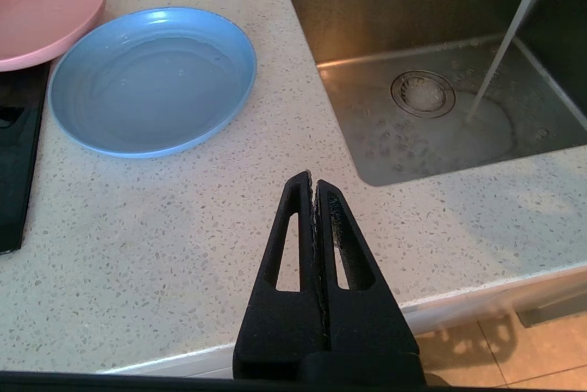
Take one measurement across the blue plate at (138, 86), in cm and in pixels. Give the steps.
True size ≈ 20.3 cm
Edge pixels: (51, 109), (255, 56)
Size in pixels = √((255 - 51)² + (109 - 56)²) = 211 px
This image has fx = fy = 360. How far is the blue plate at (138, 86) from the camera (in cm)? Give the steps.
Depth = focal length · true size / size in pixels = 360 · 20.3 / 211 = 34.6 cm
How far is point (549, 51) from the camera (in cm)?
66.4
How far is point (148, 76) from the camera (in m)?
0.38
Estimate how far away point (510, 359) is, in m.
1.03
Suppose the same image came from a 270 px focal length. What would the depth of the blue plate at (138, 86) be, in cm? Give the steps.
Depth = focal length · true size / size in pixels = 270 · 20.3 / 211 = 26.0 cm
